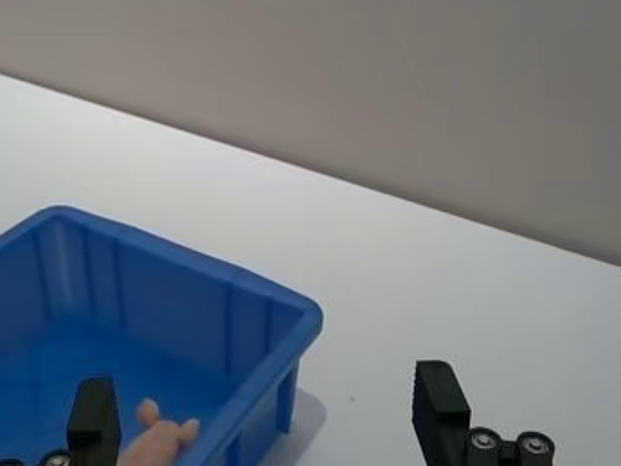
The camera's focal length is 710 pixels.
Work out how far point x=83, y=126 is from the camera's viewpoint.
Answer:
The depth of point x=83, y=126 is 25.5 in.
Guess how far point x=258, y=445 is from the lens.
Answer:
The distance between the lens and point x=258, y=445 is 13.5 in.
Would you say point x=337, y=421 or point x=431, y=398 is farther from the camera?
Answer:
In this photo, of point x=337, y=421 and point x=431, y=398, the more distant one is point x=337, y=421.
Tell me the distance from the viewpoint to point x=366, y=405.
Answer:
In this image, the depth of point x=366, y=405 is roughly 15.5 in.
